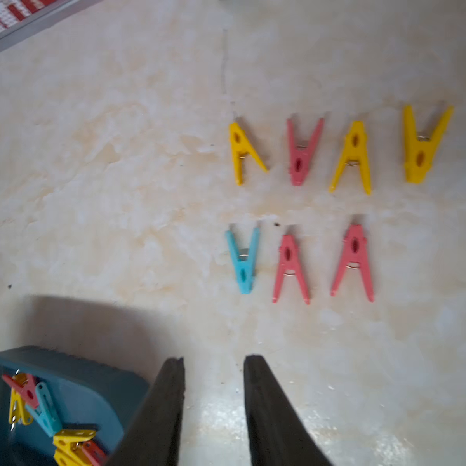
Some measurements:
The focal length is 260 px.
To drag the light-blue clothespin located at 243,266 away from the yellow plastic clothespin located at 354,156, should I pull it rightward in the picture? -> no
Swiping the yellow plastic clothespin located at 354,156 away from the gripper: left or right, from the camera's view? -> right
Moving the red clothespin located at 354,258 the greatest distance sideways to touch a side border, which border, right or left, would it touch? -> left
Looking at the front of a transparency of this image, is the light-blue clothespin located at 243,266 on the left or right of the red clothespin located at 354,258? -> left
